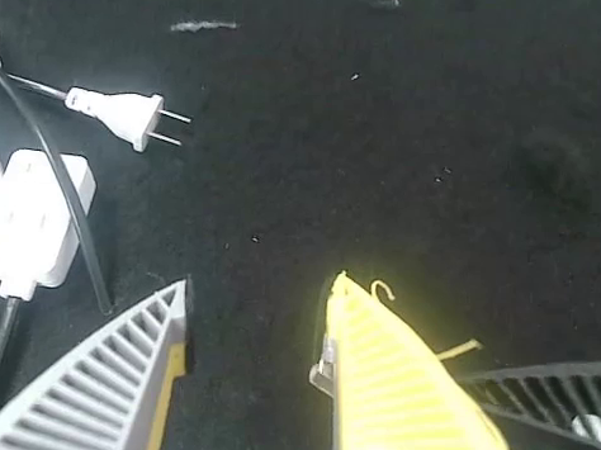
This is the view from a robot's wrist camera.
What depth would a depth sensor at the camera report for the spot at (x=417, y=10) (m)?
The camera is 0.299 metres from the spot at (x=417, y=10).
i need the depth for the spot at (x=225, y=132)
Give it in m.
0.249 metres, roughly.
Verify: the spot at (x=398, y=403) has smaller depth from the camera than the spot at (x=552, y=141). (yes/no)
Yes
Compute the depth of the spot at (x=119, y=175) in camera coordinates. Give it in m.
Somewhere near 0.232 metres.
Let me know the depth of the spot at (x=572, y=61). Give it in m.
About 0.294 metres from the camera.
